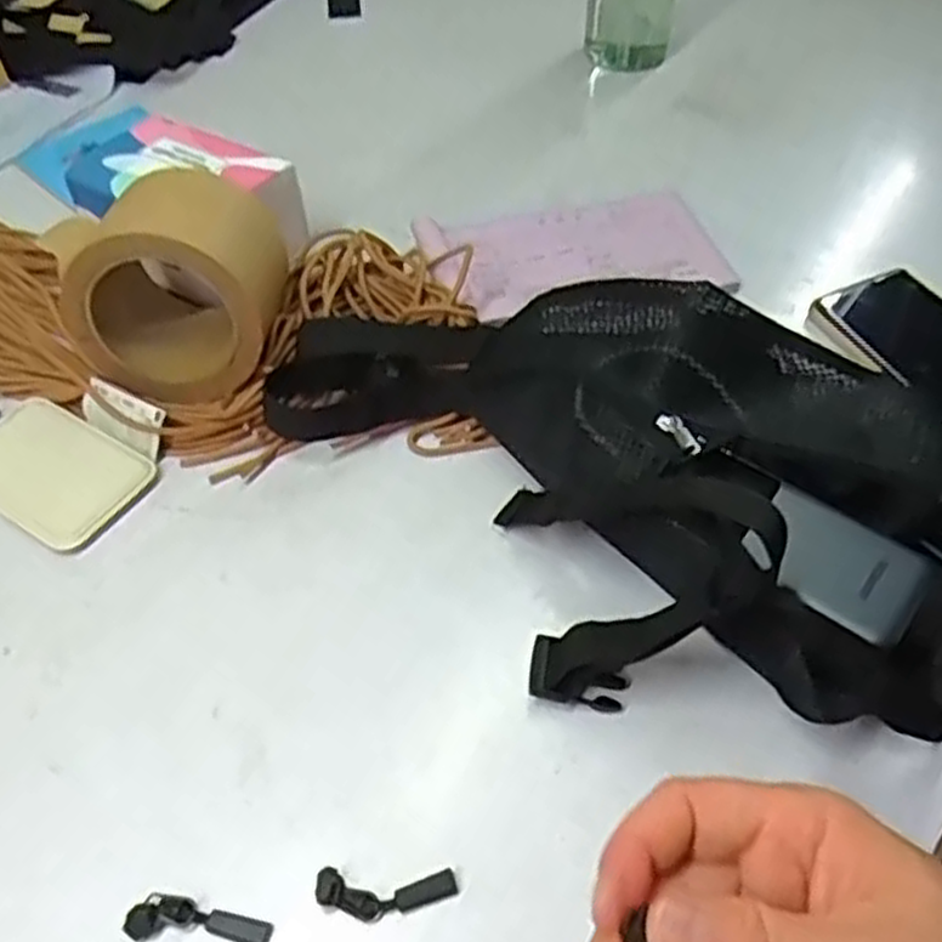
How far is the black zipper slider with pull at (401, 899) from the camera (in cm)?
35.4
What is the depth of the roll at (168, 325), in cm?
50.4
